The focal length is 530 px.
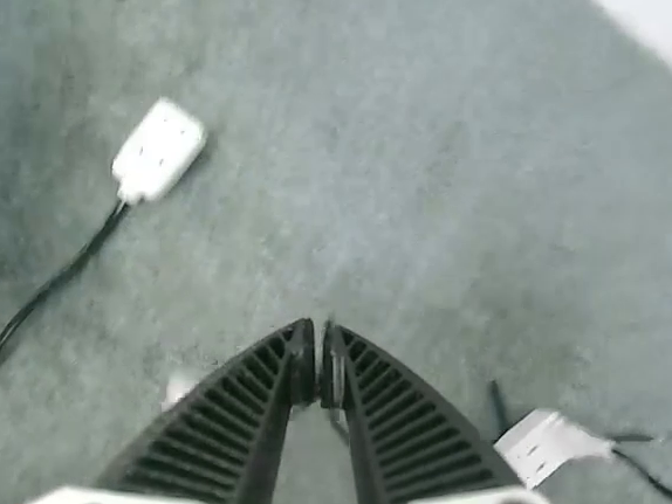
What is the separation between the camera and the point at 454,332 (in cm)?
34.1

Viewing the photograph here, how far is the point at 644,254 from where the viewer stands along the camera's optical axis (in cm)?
38.7

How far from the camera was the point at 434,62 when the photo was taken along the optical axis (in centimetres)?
37.4

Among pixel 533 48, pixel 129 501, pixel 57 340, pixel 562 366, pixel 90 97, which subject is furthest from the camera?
pixel 533 48

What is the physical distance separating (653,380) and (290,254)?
0.277 m

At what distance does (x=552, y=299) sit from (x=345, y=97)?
0.198m

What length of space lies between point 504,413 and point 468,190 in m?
0.151

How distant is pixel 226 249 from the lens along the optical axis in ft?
1.040

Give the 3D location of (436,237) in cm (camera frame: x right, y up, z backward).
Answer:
(6.7, 0.9, -35.0)

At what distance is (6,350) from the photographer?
283 mm

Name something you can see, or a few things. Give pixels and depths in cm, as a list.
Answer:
- outlet socket [157,150]: 29.7 cm

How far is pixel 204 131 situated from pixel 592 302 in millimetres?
288

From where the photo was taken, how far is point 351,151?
346 millimetres

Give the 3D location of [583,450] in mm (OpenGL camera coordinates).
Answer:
(157, -126, -328)

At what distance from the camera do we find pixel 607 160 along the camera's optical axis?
1.293ft

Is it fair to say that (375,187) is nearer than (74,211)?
No

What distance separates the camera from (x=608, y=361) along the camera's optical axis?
1.196 feet

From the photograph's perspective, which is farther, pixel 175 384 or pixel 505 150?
pixel 505 150
